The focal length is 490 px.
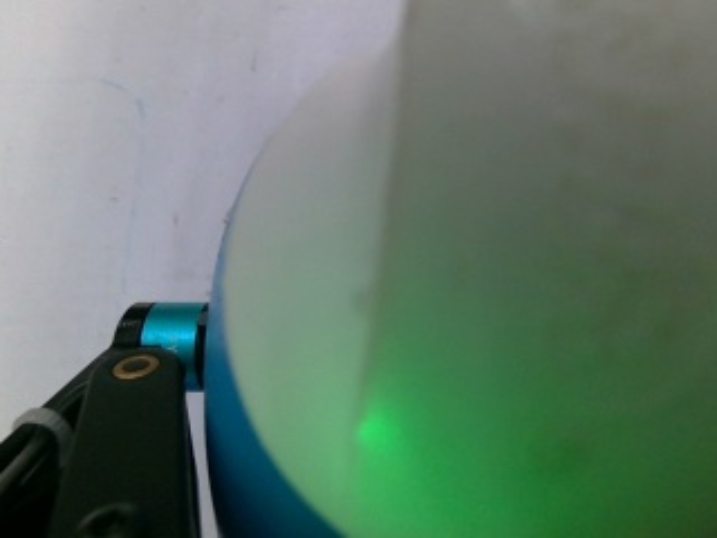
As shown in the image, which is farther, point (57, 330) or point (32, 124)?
point (32, 124)

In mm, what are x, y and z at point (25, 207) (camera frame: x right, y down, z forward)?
(-195, -36, 283)

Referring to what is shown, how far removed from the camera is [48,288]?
0.27 metres

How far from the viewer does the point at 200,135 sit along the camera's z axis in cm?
28.7

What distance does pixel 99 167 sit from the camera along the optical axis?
0.29 meters

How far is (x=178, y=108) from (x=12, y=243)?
123 millimetres

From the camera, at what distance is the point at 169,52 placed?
0.30m

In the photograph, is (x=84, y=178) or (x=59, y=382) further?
(x=84, y=178)

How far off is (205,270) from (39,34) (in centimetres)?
18.9

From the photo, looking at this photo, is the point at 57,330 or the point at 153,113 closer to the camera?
the point at 57,330

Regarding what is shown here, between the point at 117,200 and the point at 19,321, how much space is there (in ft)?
0.28

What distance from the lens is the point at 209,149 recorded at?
0.937 ft

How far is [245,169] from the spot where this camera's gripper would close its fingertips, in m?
0.20

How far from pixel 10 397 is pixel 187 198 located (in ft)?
0.47

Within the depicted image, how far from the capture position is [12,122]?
293 mm

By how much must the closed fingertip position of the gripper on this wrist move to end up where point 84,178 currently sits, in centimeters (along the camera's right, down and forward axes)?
(-17.1, -6.1, 17.1)

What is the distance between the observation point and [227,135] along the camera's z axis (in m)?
0.29

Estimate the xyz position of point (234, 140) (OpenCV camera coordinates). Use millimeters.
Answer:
(-73, -76, 286)

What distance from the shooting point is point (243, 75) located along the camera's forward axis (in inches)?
11.56

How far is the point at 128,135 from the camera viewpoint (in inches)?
11.37

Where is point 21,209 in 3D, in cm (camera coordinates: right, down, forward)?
(-19.7, -3.5, 28.3)

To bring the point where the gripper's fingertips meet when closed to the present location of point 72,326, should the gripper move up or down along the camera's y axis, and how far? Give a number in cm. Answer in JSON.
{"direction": "down", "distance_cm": 2.4}

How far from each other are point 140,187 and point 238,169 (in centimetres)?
5.9

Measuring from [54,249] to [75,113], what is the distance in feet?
0.28
